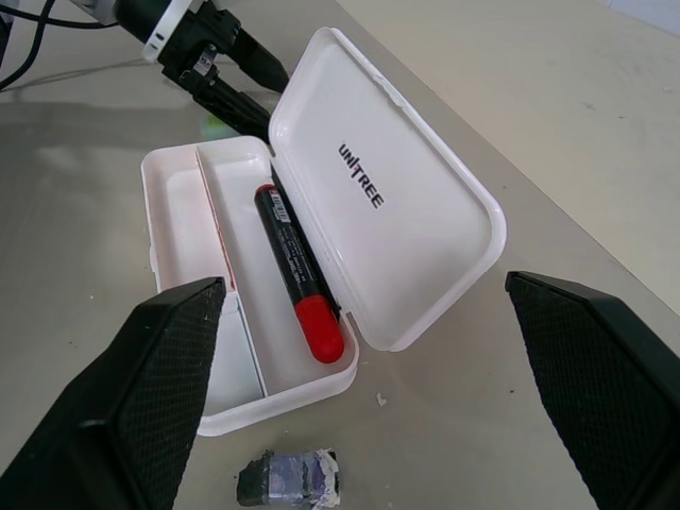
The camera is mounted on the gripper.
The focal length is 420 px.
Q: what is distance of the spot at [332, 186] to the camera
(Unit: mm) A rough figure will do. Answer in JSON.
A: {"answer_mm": 242}
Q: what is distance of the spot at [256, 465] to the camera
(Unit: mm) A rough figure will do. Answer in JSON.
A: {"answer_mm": 155}
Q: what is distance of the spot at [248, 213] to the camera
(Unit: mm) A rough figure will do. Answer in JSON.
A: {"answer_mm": 266}
